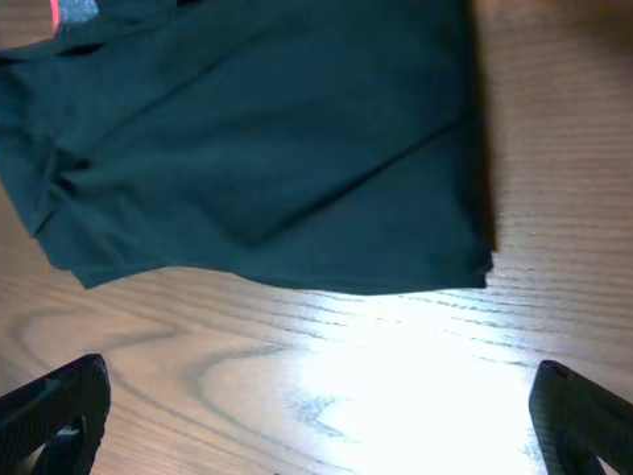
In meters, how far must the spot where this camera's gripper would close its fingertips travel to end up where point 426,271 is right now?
0.14

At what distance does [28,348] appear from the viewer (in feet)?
1.31

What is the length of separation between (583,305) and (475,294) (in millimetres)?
50

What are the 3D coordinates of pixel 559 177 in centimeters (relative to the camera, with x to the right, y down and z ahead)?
(11.5, -2.8, 19.9)

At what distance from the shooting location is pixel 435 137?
0.21 meters

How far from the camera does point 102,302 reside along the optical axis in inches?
13.60

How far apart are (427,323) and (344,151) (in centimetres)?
10.6

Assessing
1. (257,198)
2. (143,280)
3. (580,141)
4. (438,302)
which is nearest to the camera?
(580,141)

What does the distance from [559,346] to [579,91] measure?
123 mm

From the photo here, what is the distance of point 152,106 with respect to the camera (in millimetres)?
277

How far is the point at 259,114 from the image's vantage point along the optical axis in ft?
0.81

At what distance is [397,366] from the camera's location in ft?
0.82

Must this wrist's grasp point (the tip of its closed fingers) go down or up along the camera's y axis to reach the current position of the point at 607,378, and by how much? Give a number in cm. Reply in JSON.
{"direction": "down", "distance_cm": 3.5}

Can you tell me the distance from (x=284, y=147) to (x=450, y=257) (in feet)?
0.36

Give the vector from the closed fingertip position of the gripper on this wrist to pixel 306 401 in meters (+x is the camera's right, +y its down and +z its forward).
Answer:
(-0.007, 0.074, 0.187)

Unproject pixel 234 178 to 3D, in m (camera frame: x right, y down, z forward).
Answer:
(-0.050, -0.036, 0.263)

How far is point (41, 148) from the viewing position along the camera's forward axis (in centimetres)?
32.1

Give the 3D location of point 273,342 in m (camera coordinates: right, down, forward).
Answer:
(-0.028, 0.069, 0.284)

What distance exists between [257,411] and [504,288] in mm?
187

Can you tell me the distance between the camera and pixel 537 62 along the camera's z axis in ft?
0.64

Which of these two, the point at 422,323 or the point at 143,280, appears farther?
the point at 143,280

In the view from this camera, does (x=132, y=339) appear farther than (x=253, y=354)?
Yes

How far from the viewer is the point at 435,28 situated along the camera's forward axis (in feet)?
0.67

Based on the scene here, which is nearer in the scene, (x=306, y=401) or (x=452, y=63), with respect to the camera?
(x=452, y=63)

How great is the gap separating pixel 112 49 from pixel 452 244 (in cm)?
24.6

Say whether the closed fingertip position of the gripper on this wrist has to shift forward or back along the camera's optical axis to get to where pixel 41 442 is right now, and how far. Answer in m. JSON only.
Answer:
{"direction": "back", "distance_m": 0.022}

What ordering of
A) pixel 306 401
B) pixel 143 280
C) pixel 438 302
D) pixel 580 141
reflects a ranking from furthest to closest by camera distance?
pixel 143 280, pixel 306 401, pixel 438 302, pixel 580 141
